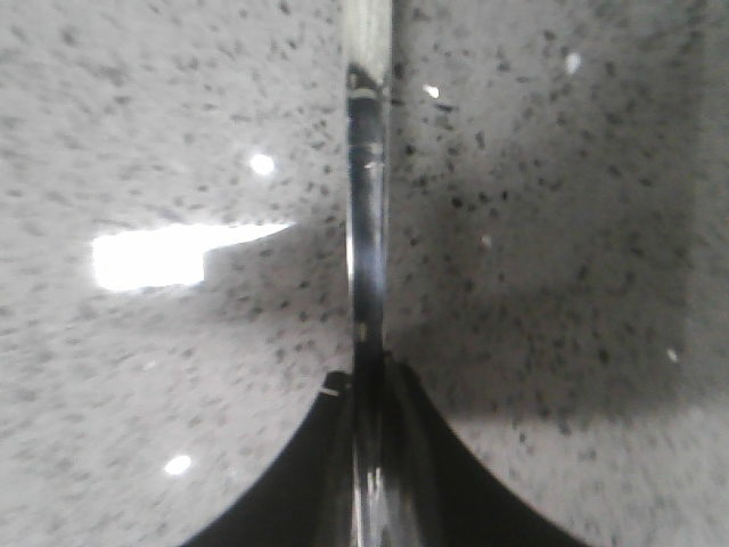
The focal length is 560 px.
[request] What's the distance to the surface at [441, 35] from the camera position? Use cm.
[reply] Roughly 10.6 cm.
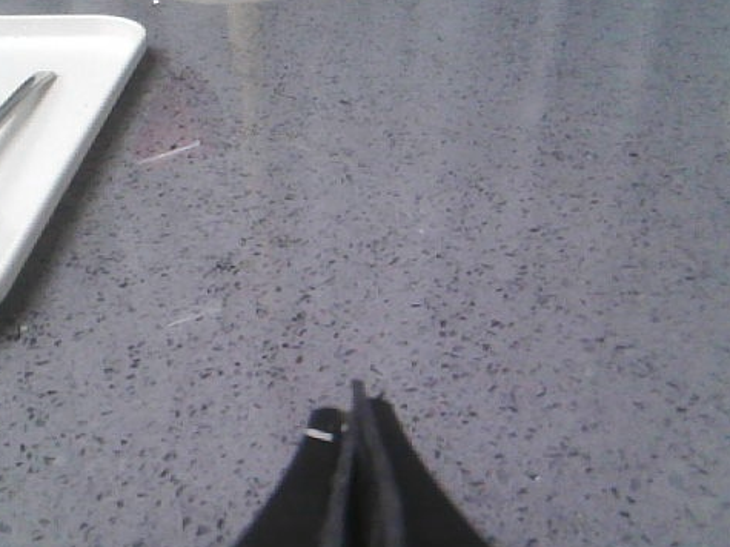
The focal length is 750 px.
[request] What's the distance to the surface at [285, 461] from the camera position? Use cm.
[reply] Roughly 17.6 cm.
